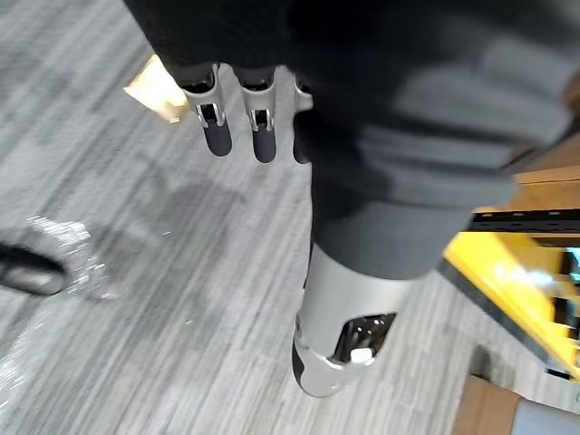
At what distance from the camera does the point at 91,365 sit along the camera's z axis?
548 millimetres

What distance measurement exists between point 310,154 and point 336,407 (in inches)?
32.46

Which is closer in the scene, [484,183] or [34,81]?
[484,183]

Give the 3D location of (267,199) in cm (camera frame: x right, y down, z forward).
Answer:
(-8.2, -6.6, 74.6)

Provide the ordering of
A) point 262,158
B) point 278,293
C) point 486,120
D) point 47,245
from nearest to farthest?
point 486,120 < point 262,158 < point 47,245 < point 278,293

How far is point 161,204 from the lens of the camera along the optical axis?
629 mm

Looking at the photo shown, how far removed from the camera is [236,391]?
0.683 metres

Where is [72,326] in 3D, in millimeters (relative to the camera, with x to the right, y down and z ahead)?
(-441, 202, 535)

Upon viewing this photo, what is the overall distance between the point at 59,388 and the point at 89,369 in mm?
55

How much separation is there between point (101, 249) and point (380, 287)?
65.3 cm

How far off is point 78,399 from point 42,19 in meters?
0.778

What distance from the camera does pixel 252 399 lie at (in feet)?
2.304

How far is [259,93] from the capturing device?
136 millimetres

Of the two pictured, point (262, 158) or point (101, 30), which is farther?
point (101, 30)

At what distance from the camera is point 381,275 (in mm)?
77

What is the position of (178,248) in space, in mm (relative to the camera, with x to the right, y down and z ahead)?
(-277, 58, 636)

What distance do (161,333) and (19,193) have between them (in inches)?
15.35

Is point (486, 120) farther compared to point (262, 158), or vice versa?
point (262, 158)

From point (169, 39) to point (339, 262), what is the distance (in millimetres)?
71

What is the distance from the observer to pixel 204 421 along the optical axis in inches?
25.29

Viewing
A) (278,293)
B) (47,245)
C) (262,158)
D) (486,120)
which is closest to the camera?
(486,120)

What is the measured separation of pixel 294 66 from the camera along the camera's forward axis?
0.202 feet

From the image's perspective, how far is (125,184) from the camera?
60.2cm
